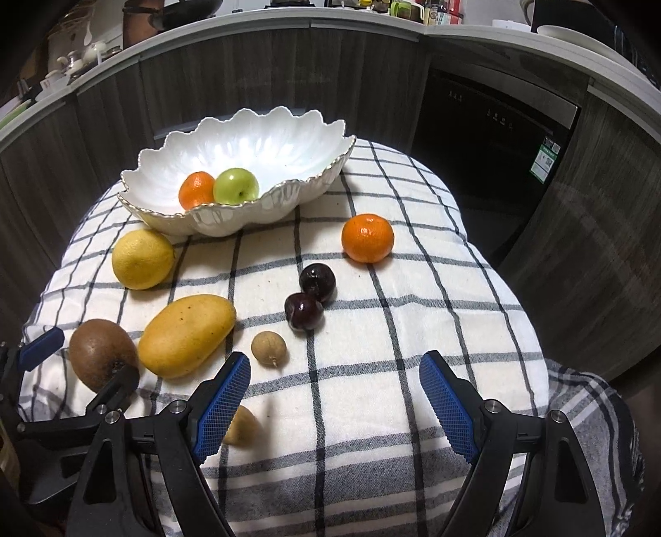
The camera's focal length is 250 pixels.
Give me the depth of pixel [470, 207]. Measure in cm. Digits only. 57.8
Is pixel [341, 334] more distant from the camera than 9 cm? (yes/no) Yes
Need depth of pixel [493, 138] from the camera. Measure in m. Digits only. 0.421
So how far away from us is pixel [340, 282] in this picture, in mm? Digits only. 213
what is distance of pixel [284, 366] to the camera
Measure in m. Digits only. 0.165
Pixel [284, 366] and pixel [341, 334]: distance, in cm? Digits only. 4.7
